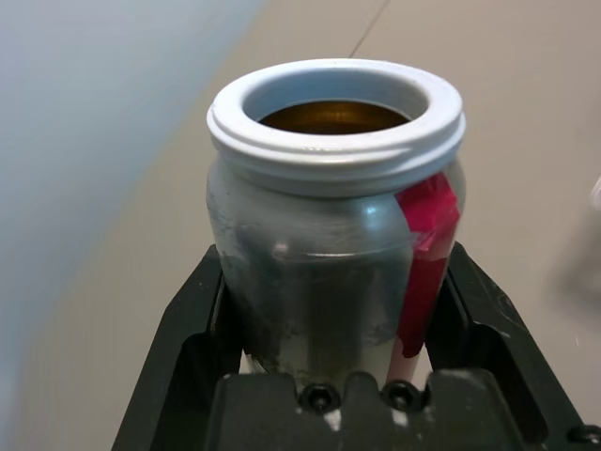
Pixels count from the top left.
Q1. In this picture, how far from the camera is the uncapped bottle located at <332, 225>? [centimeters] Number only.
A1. 6.4

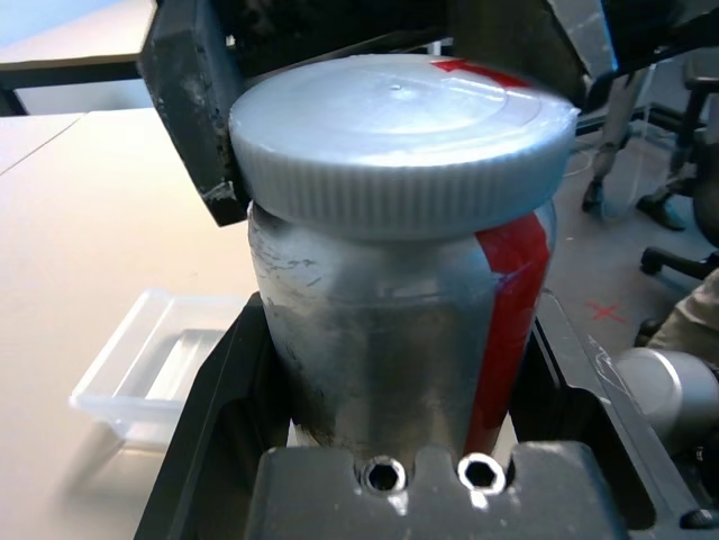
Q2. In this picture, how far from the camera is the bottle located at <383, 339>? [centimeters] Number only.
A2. 7.8

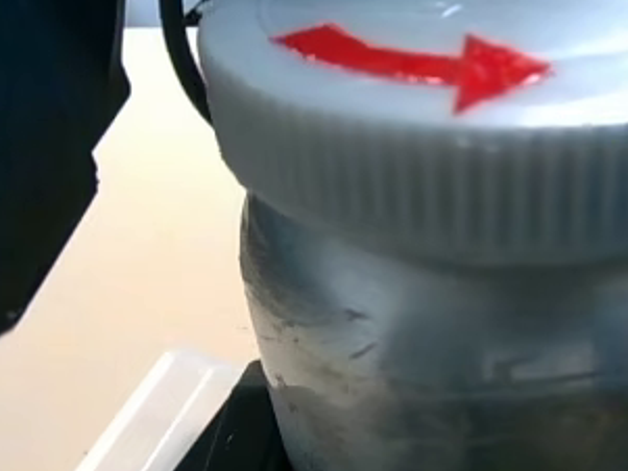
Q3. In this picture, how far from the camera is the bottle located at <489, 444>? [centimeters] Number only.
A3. 7.0

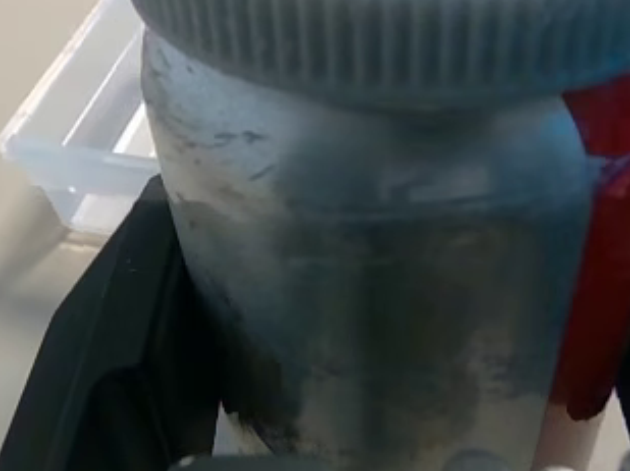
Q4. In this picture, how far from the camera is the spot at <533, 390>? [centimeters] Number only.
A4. 9.3

